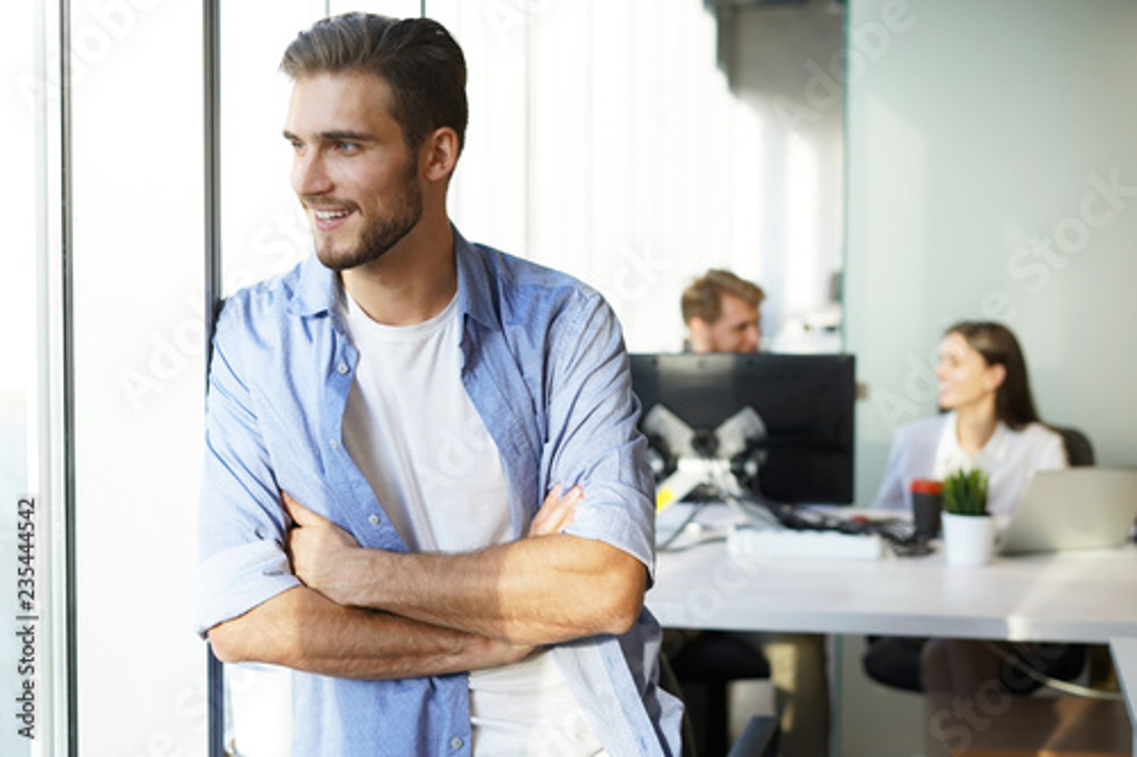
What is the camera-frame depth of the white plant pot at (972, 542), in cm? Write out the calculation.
Opposite edges: (968, 515), (968, 566)
Physical span across the line of sight ~ 12.1 cm
Apparent span = 566 - 515 = 51 px
Focal length ~ 1240 px
Depth = focal length * physical span / apparent span = 1240 * 12.1 / 51 = 294.2 cm
